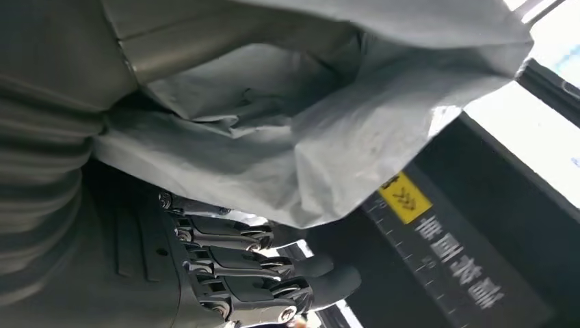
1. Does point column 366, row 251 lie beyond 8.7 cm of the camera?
Yep
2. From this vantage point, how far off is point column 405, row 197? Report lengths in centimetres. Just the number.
21.5
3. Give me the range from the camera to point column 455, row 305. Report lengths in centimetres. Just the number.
18.5
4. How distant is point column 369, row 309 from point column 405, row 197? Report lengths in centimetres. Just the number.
8.0
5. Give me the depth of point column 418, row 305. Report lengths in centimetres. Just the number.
19.2
